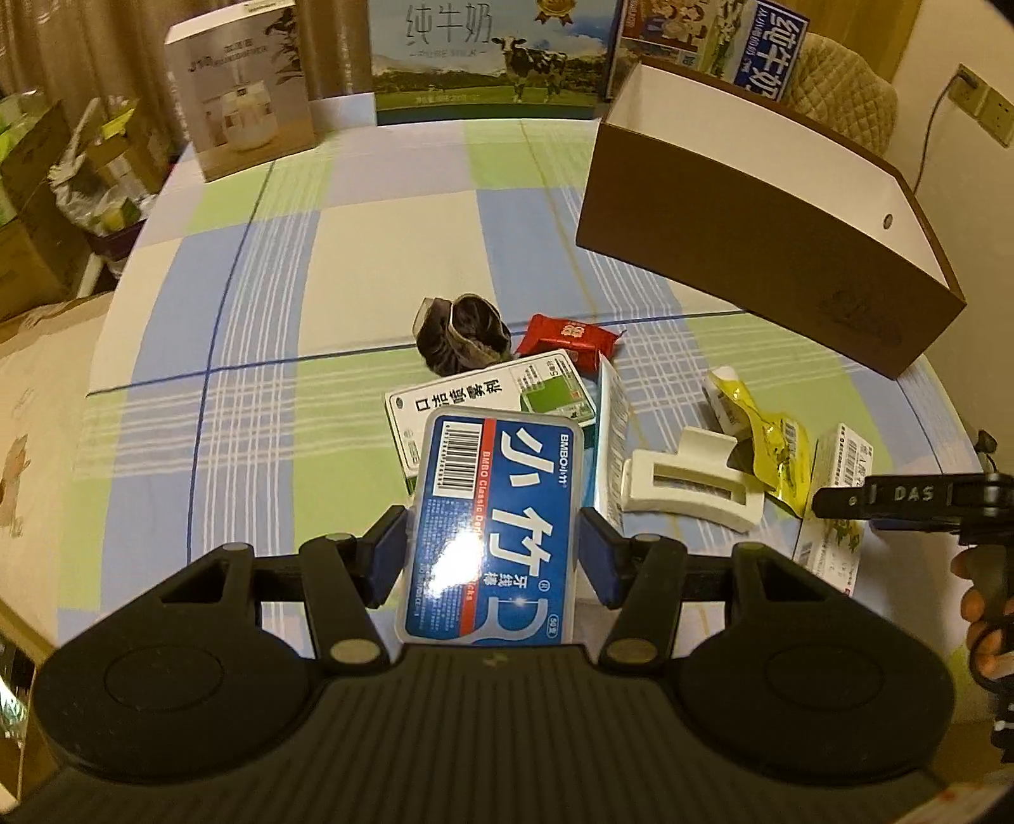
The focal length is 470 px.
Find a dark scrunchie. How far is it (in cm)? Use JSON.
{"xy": [462, 336], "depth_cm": 27.5}
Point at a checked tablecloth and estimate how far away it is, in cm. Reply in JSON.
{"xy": [317, 255], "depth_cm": 36.2}
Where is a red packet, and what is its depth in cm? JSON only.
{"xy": [568, 339], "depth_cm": 30.0}
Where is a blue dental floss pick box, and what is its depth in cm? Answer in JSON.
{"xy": [494, 514], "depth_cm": 13.6}
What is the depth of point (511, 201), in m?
0.411
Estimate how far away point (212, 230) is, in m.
0.376
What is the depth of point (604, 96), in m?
0.490
